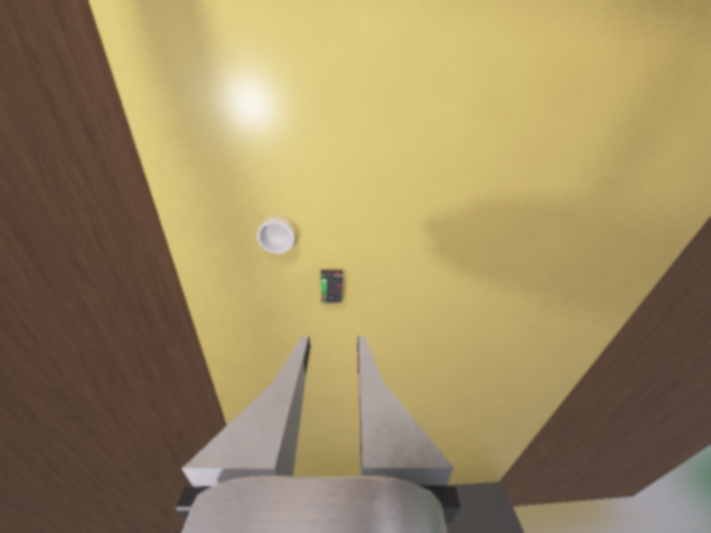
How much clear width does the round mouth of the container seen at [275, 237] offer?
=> 41 mm
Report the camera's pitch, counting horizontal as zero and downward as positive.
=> 57°
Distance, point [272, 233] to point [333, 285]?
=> 114 mm
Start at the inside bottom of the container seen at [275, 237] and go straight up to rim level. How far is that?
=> 18 mm
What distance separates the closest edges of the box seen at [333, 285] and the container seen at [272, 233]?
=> 61 mm
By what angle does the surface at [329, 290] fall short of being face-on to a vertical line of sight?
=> 0°
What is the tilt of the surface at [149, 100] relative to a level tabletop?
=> 0°
